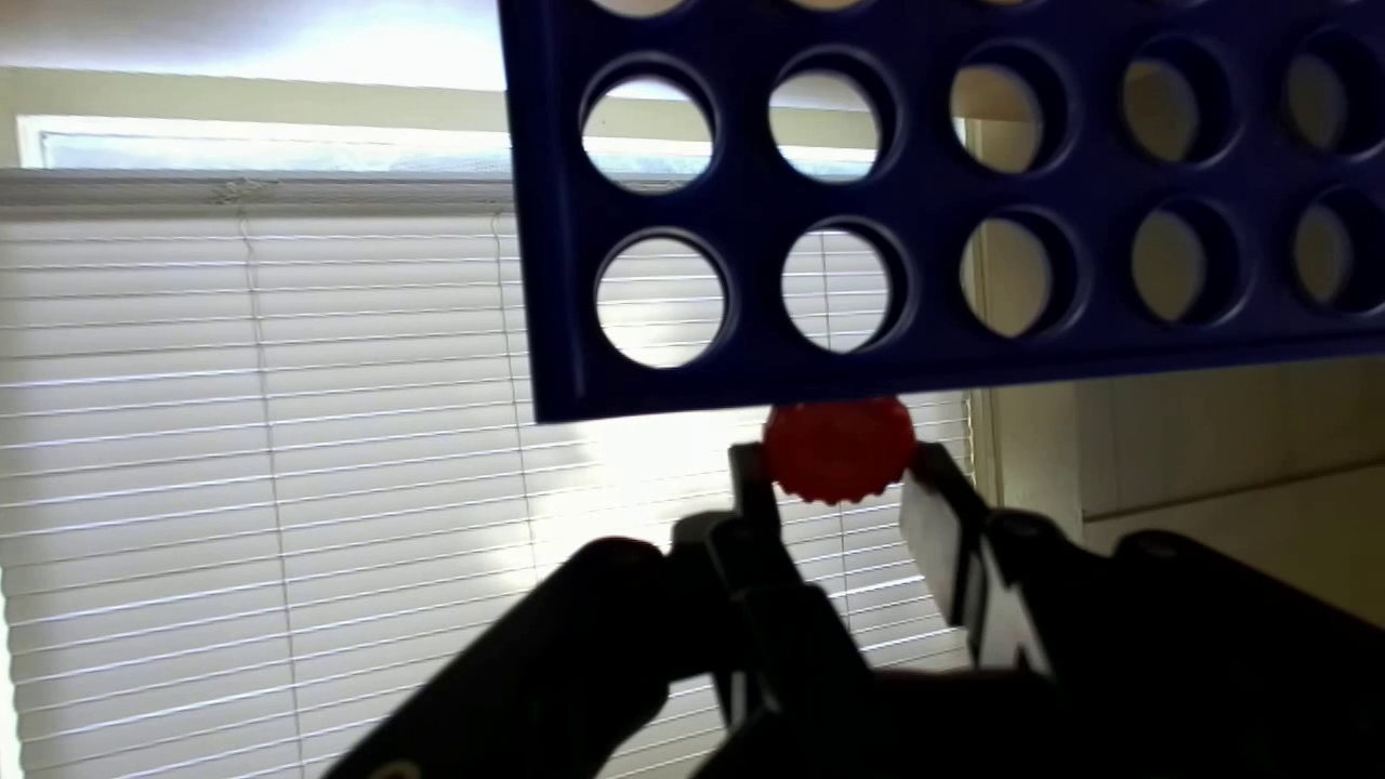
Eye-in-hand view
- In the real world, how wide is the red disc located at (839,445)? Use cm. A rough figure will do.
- The red disc located at (839,445): about 2 cm.
